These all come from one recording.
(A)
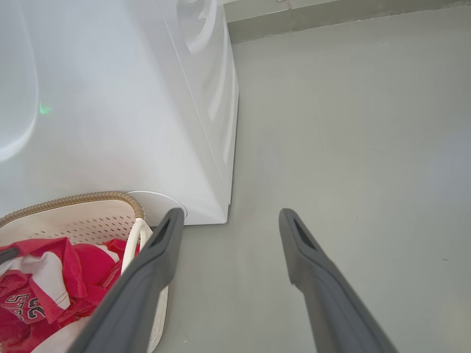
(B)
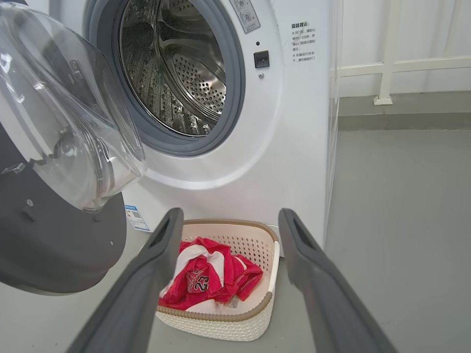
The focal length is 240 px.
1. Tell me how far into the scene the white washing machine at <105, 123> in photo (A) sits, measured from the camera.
About 25.8 centimetres.
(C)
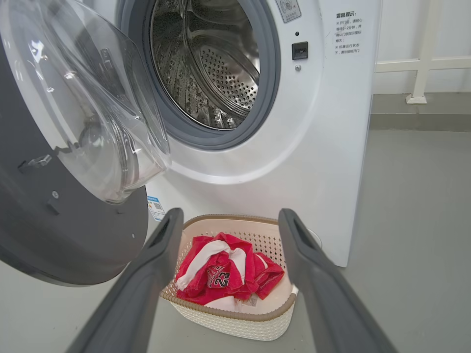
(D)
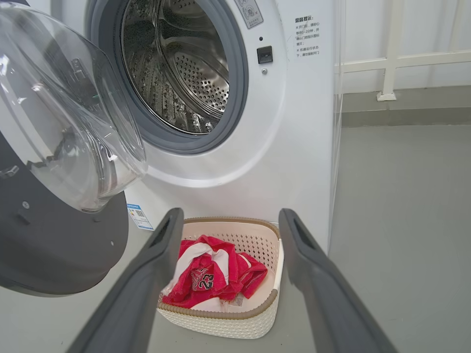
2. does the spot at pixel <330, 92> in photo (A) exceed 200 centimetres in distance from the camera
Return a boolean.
False
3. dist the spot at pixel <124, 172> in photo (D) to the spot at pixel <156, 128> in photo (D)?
About 27.8 centimetres.
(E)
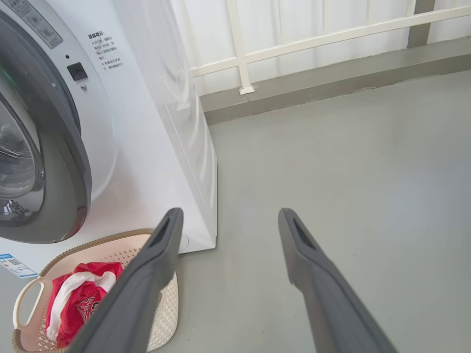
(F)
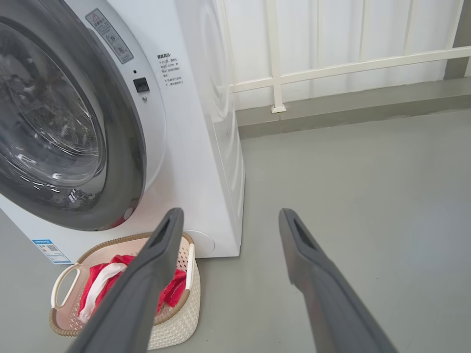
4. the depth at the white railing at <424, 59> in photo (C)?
About 102.9 centimetres.
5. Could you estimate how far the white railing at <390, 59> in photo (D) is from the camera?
About 109.0 centimetres.
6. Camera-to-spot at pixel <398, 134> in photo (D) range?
About 105.6 centimetres.
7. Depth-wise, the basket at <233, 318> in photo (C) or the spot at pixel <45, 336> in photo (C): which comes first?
The basket at <233, 318> in photo (C).
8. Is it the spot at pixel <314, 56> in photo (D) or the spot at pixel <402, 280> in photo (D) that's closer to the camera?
The spot at pixel <314, 56> in photo (D).
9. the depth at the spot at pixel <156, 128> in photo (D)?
About 58.4 centimetres.
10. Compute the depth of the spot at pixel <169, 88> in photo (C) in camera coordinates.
About 59.1 centimetres.
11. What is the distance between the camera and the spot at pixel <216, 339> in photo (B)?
About 48.7 centimetres.
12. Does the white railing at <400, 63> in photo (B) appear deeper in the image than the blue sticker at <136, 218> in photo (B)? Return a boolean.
True
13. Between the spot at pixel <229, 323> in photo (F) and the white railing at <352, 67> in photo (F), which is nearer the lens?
The spot at pixel <229, 323> in photo (F).
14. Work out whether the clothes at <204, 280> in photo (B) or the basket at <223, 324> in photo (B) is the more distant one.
The clothes.
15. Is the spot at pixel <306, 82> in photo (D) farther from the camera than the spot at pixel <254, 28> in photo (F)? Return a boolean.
False
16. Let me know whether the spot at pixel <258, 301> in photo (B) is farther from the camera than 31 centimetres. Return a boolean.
True
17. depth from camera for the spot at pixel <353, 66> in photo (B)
About 117.9 centimetres.
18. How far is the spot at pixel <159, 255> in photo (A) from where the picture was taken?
About 7.9 centimetres.
